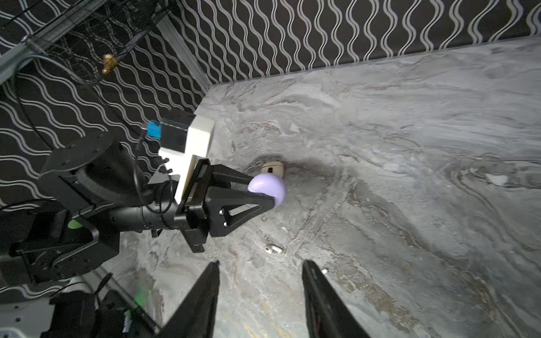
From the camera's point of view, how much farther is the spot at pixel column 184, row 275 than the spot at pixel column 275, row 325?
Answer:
By about 11.1 centimetres.
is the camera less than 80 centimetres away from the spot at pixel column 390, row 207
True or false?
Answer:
true
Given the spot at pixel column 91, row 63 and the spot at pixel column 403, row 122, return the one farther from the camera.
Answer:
My answer is the spot at pixel column 91, row 63.
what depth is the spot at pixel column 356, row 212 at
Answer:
It's about 33.2 centimetres away.
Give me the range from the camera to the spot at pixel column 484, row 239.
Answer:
Approximately 25.2 centimetres.
